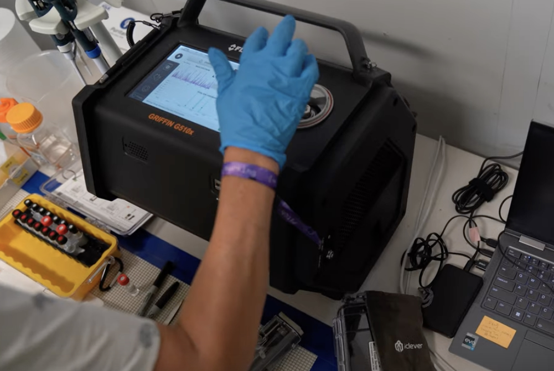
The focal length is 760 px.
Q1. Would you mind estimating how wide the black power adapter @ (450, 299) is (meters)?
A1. The black power adapter @ (450, 299) has a width of 0.07 m.

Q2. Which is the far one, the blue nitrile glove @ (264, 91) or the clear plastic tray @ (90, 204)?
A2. Ranking the blue nitrile glove @ (264, 91) and the clear plastic tray @ (90, 204) by depth, the farther comes out as the clear plastic tray.

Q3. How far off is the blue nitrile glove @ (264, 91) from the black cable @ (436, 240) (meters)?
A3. The actual distance between the black cable @ (436, 240) and the blue nitrile glove @ (264, 91) is close to 0.45 m.

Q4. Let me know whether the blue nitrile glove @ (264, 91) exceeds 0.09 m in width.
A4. Yep

